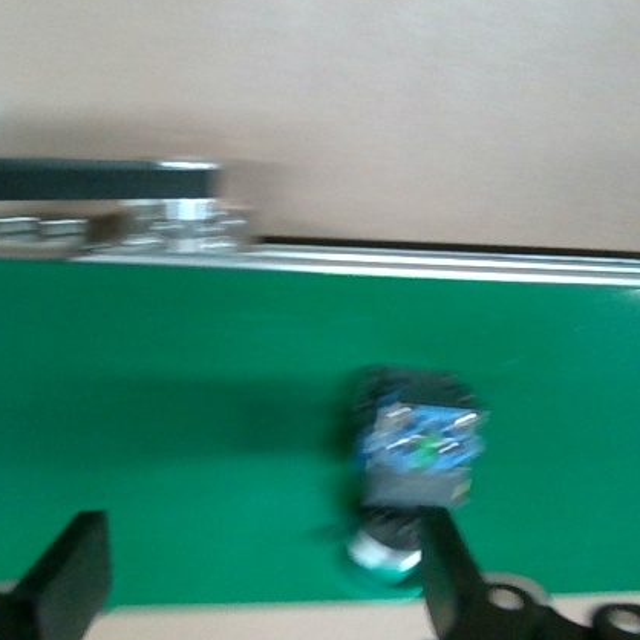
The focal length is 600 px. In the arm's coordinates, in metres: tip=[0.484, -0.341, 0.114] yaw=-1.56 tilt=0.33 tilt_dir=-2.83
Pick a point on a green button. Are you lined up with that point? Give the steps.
Green button: at (421, 452)
Where the gripper would land: (258, 417)
Error right in the picture ≈ 0.057 m
Error up in the picture ≈ -0.010 m
Picture right, in the arm's axes = (cos(yaw), sin(yaw)) = (cos(-1.56), sin(-1.56)) = (0.011, -1.000)
Picture up, in the arm's axes = (-sin(yaw), cos(yaw)) = (1.000, 0.011)
Move = error right · picture right + error up · picture up = 0.057 · (0.011, -1.000) + (-0.010) · (1.000, 0.011) = (-0.009, -0.057) m
Goal = tip + move = (0.484, -0.341) + (-0.009, -0.057) = (0.475, -0.398) m
Length of the move = √((-0.009)² + (-0.057)²) = 0.058 m
Lined up (within 0.02 m)? 0.058 ≥ 0.02, so no
